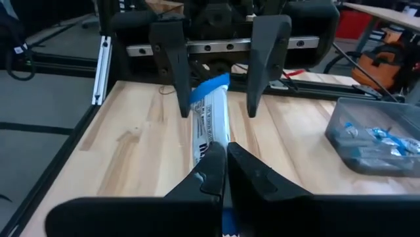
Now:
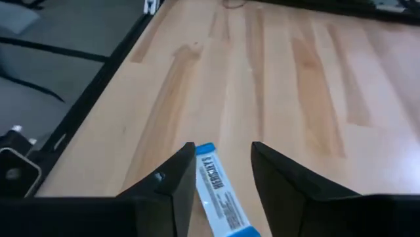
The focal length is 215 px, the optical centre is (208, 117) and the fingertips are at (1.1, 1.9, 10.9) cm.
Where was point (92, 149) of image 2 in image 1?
out of view
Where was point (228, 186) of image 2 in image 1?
out of view
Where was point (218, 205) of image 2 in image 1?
out of view
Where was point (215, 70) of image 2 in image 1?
[152, 150]
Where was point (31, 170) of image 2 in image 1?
out of view
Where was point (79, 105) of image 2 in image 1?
[30, 198]
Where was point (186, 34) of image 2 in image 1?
[128, 121]
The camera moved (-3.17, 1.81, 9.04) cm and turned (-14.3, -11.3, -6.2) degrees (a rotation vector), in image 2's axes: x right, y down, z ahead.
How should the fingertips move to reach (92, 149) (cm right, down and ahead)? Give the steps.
In image 1: out of view, so can't triangulate
Depth by eye ≈ 19.9 cm
Right of the camera ≈ -10.9 cm
Down from the camera ≈ 3.0 cm
From the fingertips = (right, down, depth) - fingertips = (-10.9, 3.0, 19.9) - (1.1, 1.9, 10.9) = (-12.0, 1.1, 9.0) cm
Between the fingers? no
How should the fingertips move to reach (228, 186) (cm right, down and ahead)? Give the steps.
In image 1: out of view, so can't triangulate
Depth by eye ≈ 18.0 cm
Right of the camera = (x - centre x) · depth / focal length = (228 - 208) · 18.0 / 215 = 1.7 cm
Down from the camera = (y - centre y) · depth / focal length = (186 - 117) · 18.0 / 215 = 5.8 cm
From the fingertips = (right, down, depth) - fingertips = (1.7, 5.8, 18.0) - (1.1, 1.9, 10.9) = (0.6, 3.9, 7.1) cm
Between the fingers? no
